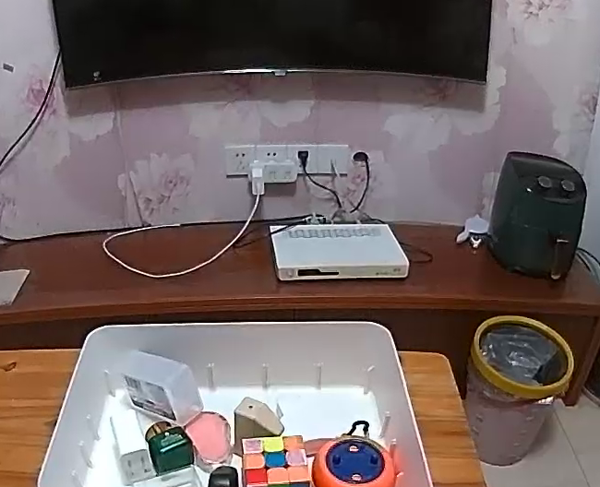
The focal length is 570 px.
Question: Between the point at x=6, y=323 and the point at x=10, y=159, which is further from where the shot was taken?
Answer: My answer is the point at x=10, y=159.

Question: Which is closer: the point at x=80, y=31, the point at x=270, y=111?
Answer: The point at x=80, y=31, it seems.

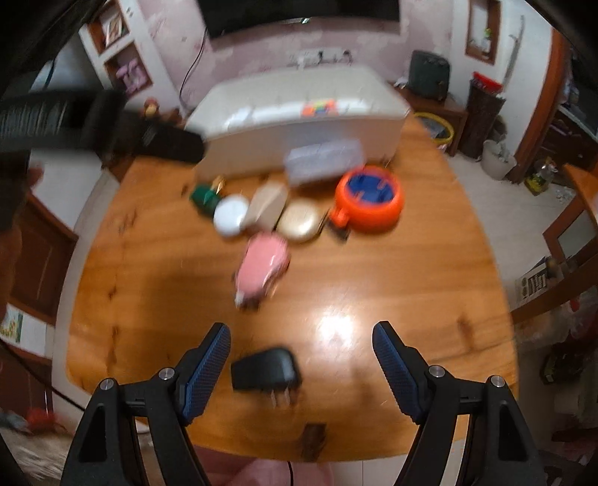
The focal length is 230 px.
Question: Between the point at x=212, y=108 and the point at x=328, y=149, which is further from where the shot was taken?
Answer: My answer is the point at x=212, y=108.

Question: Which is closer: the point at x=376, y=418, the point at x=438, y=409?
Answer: The point at x=438, y=409, it seems.

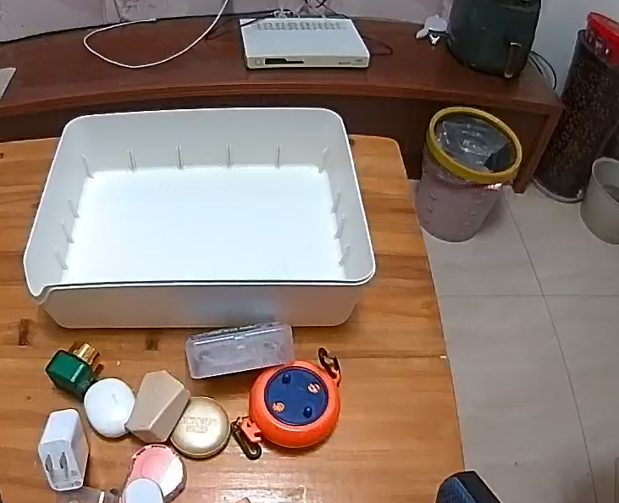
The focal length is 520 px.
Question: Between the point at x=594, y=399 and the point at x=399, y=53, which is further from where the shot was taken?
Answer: My answer is the point at x=399, y=53.

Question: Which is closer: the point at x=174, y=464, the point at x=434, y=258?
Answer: The point at x=174, y=464, it seems.

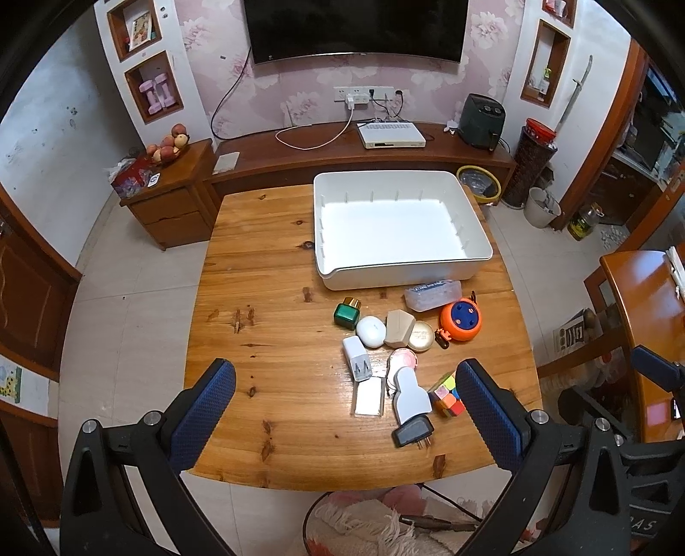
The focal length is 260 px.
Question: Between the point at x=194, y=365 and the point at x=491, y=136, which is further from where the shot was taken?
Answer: My answer is the point at x=491, y=136.

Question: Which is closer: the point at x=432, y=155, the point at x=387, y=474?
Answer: The point at x=387, y=474, it seems.

